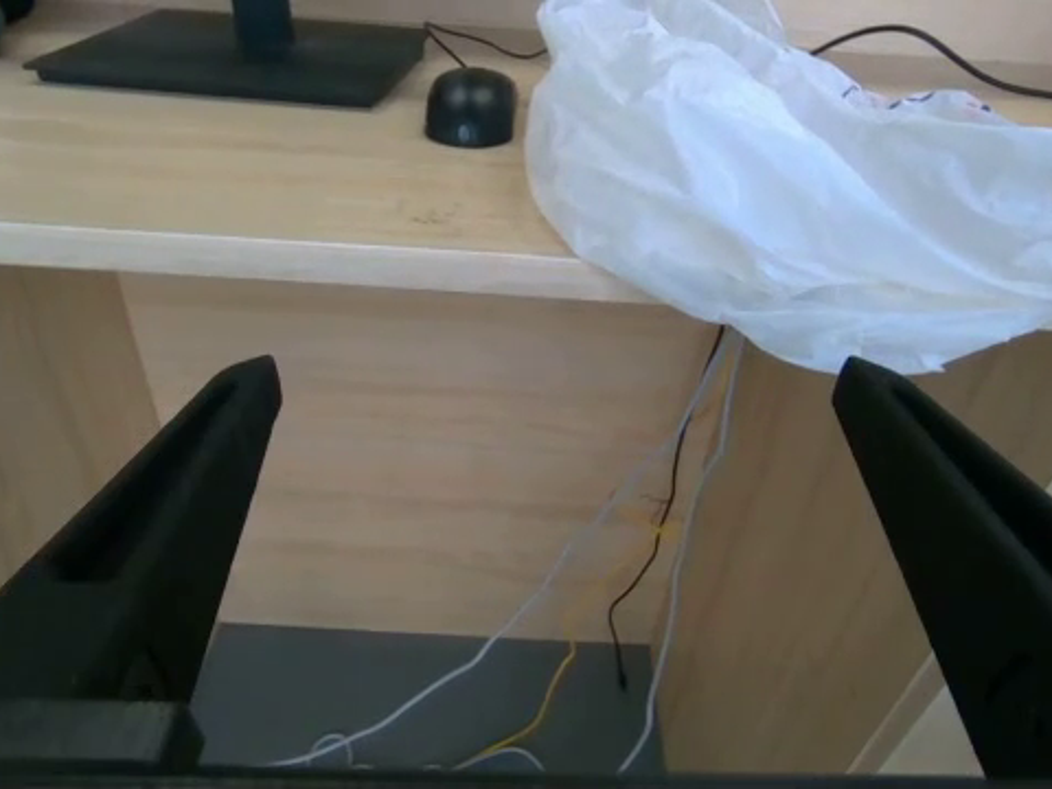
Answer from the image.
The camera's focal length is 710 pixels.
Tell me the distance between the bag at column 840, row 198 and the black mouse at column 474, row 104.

236 millimeters.

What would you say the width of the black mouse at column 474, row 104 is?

49 millimeters.

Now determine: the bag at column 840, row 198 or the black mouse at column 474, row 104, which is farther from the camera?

The black mouse.

